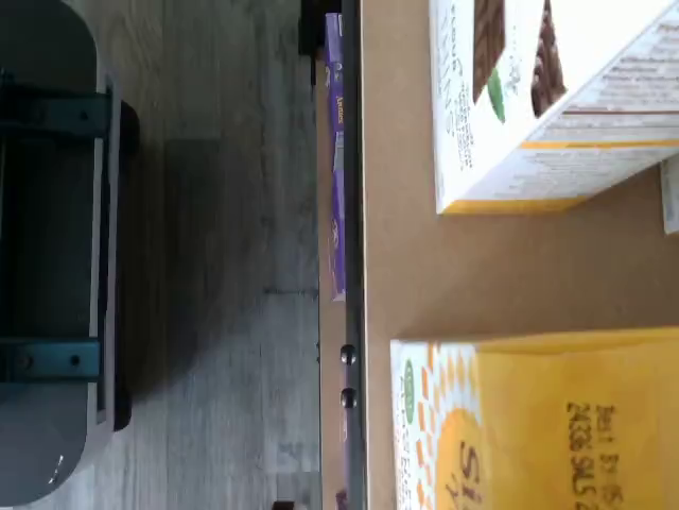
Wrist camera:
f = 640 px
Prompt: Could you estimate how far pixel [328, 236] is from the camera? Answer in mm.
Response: Maybe 932 mm.

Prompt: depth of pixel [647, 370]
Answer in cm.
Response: 12.0 cm from the camera.

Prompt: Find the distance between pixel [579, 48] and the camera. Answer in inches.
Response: The camera is 4.9 in from pixel [579, 48].

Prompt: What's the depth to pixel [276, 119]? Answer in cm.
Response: About 103.2 cm.

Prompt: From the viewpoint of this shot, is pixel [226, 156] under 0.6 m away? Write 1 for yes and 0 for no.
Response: 0

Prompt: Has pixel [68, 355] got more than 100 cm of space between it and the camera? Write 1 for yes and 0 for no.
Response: 0

